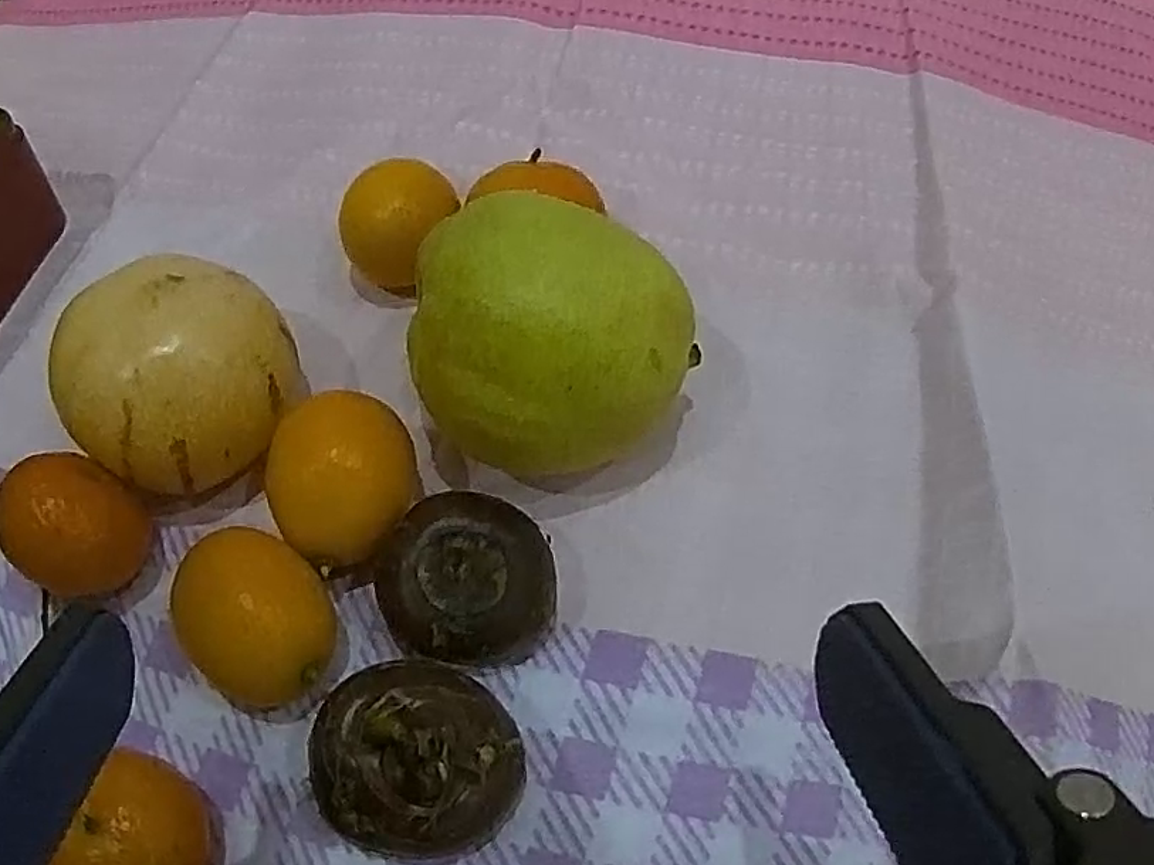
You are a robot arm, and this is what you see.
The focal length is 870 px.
After rotating the frame by 180°, which direction from the pale yellow round fruit @ x=176, y=370, left or right, would you look to find the green pear-like fruit @ x=552, y=335?

Left.

Pulling a string tight with the pale yellow round fruit @ x=176, y=370 as the anchor and the green pear-like fruit @ x=552, y=335 as the far end, which way does it stretch in the image, left or right?

Right.

